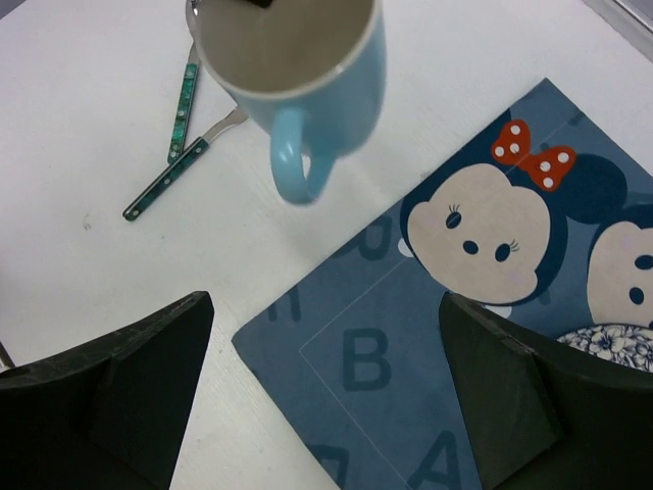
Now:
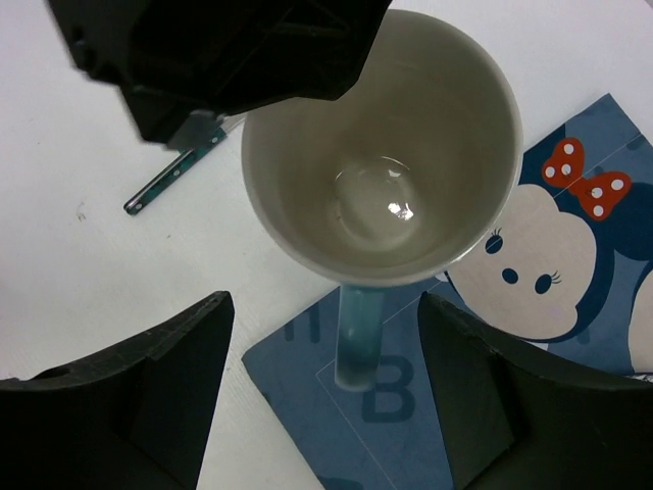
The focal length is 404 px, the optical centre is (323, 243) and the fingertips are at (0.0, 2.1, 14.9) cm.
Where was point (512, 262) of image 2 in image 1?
[472, 235]
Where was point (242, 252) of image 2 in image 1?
[227, 246]
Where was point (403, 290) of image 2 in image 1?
[374, 267]
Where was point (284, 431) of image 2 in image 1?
[273, 404]
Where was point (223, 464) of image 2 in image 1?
[220, 439]
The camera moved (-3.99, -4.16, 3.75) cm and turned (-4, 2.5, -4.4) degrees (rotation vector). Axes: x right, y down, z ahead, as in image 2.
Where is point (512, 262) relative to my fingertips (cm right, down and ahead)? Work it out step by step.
Match in image 1: (472, 235)
Lens distortion: small
Without the rotation = (472, 235) rotated by (4, -2.5, 4.4) degrees = (454, 218)
Parallax in x = 454 - 512 = -58 px
Pixels from centre = 454 - 323 = 131 px
Depth = (focal length * move right - pixels from centre * move ahead) / parallax = (404 * (-3.99) - 131 * 3.75) / (-58) = (-1611.96 - 491.25) / (-58) = -2103.21 / (-58) = 36.3 cm
Right of the camera ~ 17.2 cm
Down from the camera ~ 1.7 cm
From the fingertips = (right, down, depth) - fingertips = (17.2, 1.7, 36.3) - (0.0, 2.1, 14.9) = (17.2, -0.4, 21.4) cm
Is that point where the fingertips would close? no
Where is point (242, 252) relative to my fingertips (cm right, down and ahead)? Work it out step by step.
Match in image 1: (227, 246)
Lens distortion: small
Without the rotation = (227, 246) rotated by (4, -2.5, 4.4) degrees = (209, 209)
Parallax in y = 209 - 252 = -43 px
Pixels from centre = 209 - 243 = -34 px
Depth = (focal length * move down - pixels from centre * move ahead) / parallax = (404 * (-4.16) - (-34) * 3.75) / (-43) = (-1680.64 - (-127.5)) / (-43) = -1553.14 / (-43) = 36.1 cm
Right of the camera = (x - centre x) * depth / focal length = (242 - 323) * 36.1 / 404 = -7.2 cm
Down from the camera = (y - centre y) * depth / focal length = (252 - 243) * 36.1 / 404 = 0.8 cm
From the fingertips = (right, down, depth) - fingertips = (-7.2, 0.8, 36.1) - (0.0, 2.1, 14.9) = (-7.2, -1.3, 21.2) cm
Is that point where the fingertips would close? no
